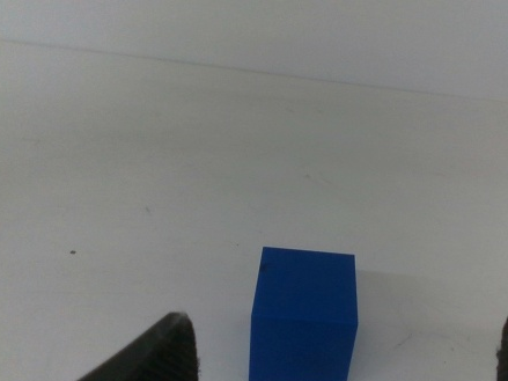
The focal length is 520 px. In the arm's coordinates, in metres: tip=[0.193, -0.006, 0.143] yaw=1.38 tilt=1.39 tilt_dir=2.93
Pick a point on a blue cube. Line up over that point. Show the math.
Blue cube: pixel (303, 315)
Where the gripper would land: below the picture
Gap right in the picture ≈ -0.006 m
Gap up in the picture ≈ 0.097 m
Picture right, in the arm's axes = (cos(yaw), sin(yaw)) = (cos(1.38), sin(1.38)) = (0.190, 0.982)
Picture up, in the arm's axes = (-sin(yaw), cos(yaw)) = (-0.982, 0.190)
Move = gap right × picture right + gap up × picture up = -0.006 × (0.190, 0.982) + 0.097 × (-0.982, 0.190) = (-0.096, 0.013) m
Goal = tip + move = (0.193, -0.006) + (-0.096, 0.013) = (0.097, 0.007) m
Length of the move = √((-0.096)² + 0.013²) = 0.097 m
Lined up already (within 0.02 m)? 0.097 ≥ 0.02, so no
